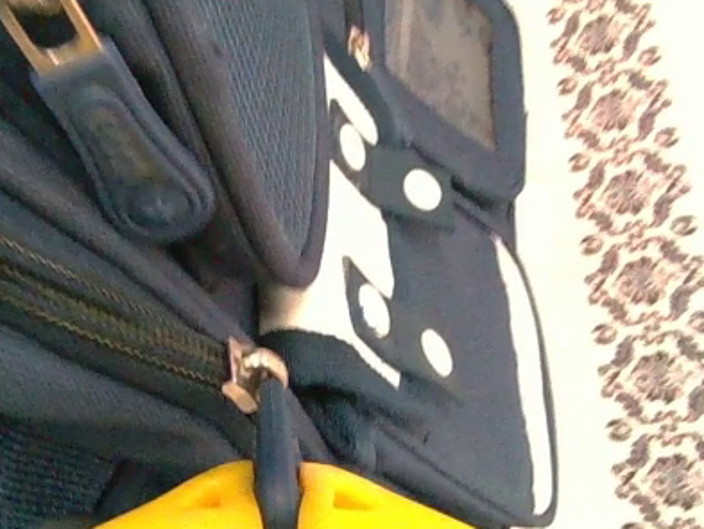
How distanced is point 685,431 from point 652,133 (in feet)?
0.616

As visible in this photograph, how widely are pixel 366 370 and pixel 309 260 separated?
4.2cm

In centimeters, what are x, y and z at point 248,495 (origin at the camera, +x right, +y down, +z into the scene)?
(-1.2, 2.7, 8.2)

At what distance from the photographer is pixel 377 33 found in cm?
25.8

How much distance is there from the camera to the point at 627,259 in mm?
474

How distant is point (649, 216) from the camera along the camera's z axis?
472mm

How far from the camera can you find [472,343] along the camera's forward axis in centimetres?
25.0

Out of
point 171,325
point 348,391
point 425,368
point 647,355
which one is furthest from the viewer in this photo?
point 647,355

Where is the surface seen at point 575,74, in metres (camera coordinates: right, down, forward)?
(0.158, -0.136, 0.520)

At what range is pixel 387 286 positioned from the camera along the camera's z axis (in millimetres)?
207

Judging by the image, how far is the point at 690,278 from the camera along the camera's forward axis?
451 mm

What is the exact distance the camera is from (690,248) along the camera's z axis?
45.4cm

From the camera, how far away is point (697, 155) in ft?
1.515

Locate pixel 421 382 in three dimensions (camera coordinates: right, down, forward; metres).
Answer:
(0.019, 0.033, 0.201)

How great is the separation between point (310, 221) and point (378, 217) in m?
0.085

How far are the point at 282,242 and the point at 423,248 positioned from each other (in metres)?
0.124

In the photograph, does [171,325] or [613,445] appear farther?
[613,445]

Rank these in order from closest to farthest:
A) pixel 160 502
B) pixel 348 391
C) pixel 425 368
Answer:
pixel 160 502, pixel 348 391, pixel 425 368

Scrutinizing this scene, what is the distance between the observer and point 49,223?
9.5 centimetres

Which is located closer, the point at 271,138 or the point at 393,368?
the point at 271,138

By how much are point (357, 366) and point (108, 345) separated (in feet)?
0.245

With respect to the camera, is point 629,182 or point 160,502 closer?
point 160,502
